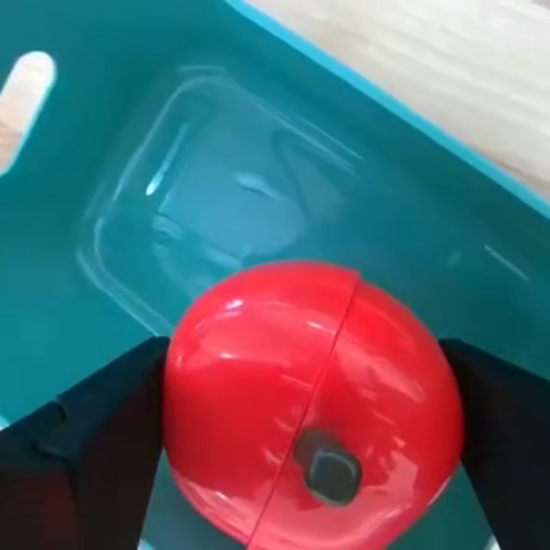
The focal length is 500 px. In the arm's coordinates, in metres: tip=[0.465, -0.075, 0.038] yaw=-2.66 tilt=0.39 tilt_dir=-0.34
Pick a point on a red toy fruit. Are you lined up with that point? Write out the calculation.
Red toy fruit: at (313, 404)
Going straight down, the gripper lands at: (314, 366)
Gap right in the image ~ 0.005 m
Gap up in the image ~ 0.002 m
Image right, in the arm's axes = (cos(yaw), sin(yaw)) = (cos(-2.66), sin(-2.66)) = (-0.886, -0.463)
Image up, in the arm's axes = (-sin(yaw), cos(yaw)) = (0.463, -0.886)
Move = gap right * image right + gap up * image up = 0.005 * (-0.886, -0.463) + 0.002 * (0.463, -0.886) = (-0.004, -0.004) m
Target = tip + move = (0.465, -0.075) + (-0.004, -0.004) = (0.461, -0.079) m
Distance to move = sqrt((-0.004)**2 + (-0.004)**2) = 0.006 m
Lined up (within 0.02 m)? 0.006 < 0.02, so yes
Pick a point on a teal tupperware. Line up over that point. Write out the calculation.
Teal tupperware: at (219, 158)
Going straight down, the gripper lands at: (314, 366)
Gap right in the image ~ -0.033 m
Gap up in the image ~ 0.052 m
Image right, in the arm's axes = (cos(yaw), sin(yaw)) = (cos(-2.66), sin(-2.66)) = (-0.886, -0.463)
Image up, in the arm's axes = (-sin(yaw), cos(yaw)) = (0.463, -0.886)
Move = gap right * image right + gap up * image up = -0.033 * (-0.886, -0.463) + 0.052 * (0.463, -0.886) = (0.053, -0.031) m
Target = tip + move = (0.465, -0.075) + (0.053, -0.031) = (0.518, -0.106) m
Distance to move = sqrt(0.053**2 + (-0.031)**2) = 0.061 m
Lined up before moving (within 0.02 m)? 0.061 >= 0.02, so no
